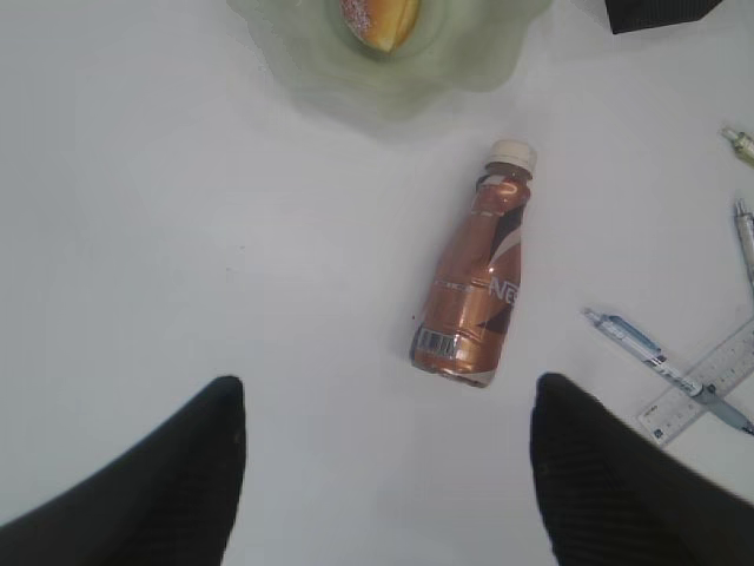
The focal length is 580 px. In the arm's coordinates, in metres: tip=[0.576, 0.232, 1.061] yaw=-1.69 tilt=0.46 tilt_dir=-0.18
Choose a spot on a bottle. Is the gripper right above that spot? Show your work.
Bottle: at (460, 336)
Where the gripper would land: (368, 346)
Offset right in the image ≈ 0.055 m
Offset up in the image ≈ 0.010 m
Image right, in the arm's axes = (cos(yaw), sin(yaw)) = (cos(-1.69), sin(-1.69)) = (-0.119, -0.993)
Image up, in the arm's axes = (-sin(yaw), cos(yaw)) = (0.993, -0.119)
Move = offset right × image right + offset up × image up = 0.055 × (-0.119, -0.993) + 0.010 × (0.993, -0.119) = (0.003, -0.056) m
Target = tip + move = (0.576, 0.232) + (0.003, -0.056) = (0.579, 0.176) m
Distance to move = √(0.003² + (-0.056)²) = 0.056 m
Lined up (within 0.02 m)? 0.056 ≥ 0.02, so no
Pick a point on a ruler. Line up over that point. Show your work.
Ruler: at (726, 366)
Where the gripper would land: (368, 346)
Offset right in the image ≈ 0.253 m
Offset up in the image ≈ -0.010 m
Image right, in the arm's axes = (cos(yaw), sin(yaw)) = (cos(-1.69), sin(-1.69)) = (-0.119, -0.993)
Image up, in the arm's axes = (-sin(yaw), cos(yaw)) = (0.993, -0.119)
Move = offset right × image right + offset up × image up = 0.253 × (-0.119, -0.993) + (-0.010) × (0.993, -0.119) = (-0.040, -0.250) m
Target = tip + move = (0.576, 0.232) + (-0.040, -0.250) = (0.536, -0.018) m
Distance to move = √((-0.040)² + (-0.250)²) = 0.253 m
Lined up before moving (within 0.02 m)? 0.253 ≥ 0.02, so no
